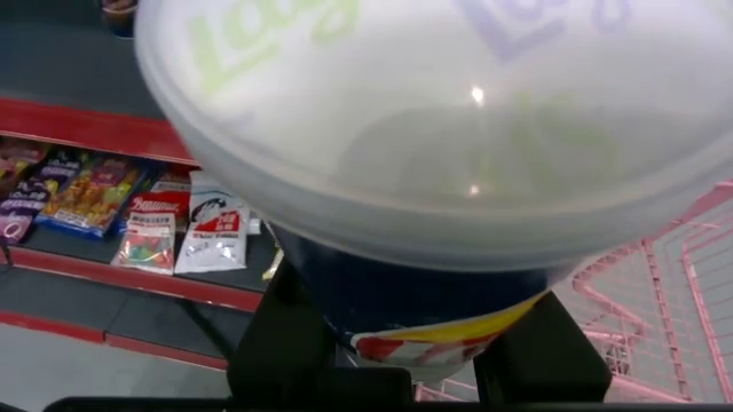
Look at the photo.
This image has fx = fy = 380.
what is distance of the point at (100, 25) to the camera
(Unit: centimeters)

48 centimeters.

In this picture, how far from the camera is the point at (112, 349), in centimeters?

107 centimeters.

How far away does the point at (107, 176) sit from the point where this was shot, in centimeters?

81 centimeters.

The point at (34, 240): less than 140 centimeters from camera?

Yes.

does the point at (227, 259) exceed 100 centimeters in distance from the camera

No.

